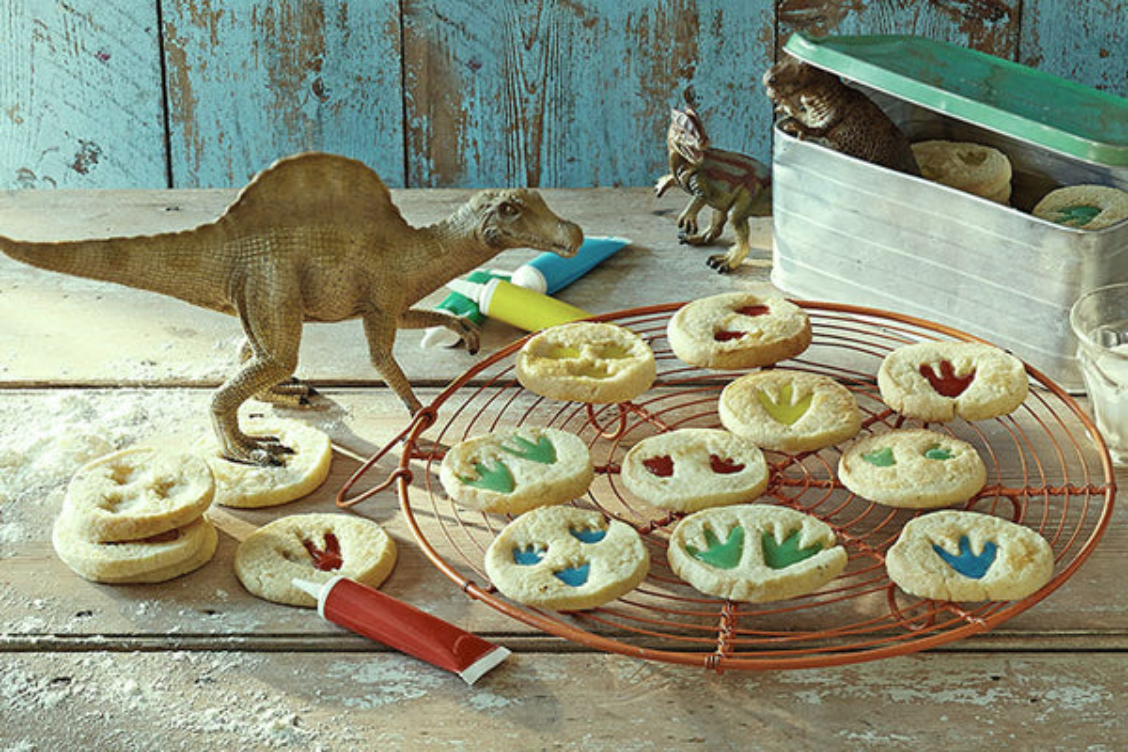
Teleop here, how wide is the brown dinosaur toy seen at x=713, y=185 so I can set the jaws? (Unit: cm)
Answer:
5.6 cm.
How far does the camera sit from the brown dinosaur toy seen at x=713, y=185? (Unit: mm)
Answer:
1004 mm.
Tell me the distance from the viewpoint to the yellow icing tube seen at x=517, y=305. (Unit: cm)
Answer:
93.0 cm.
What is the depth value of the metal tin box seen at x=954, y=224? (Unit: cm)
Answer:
88.4 cm.
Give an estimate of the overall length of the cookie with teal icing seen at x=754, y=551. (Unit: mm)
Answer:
65 mm.
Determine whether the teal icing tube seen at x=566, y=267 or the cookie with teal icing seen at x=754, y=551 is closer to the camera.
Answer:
The cookie with teal icing.
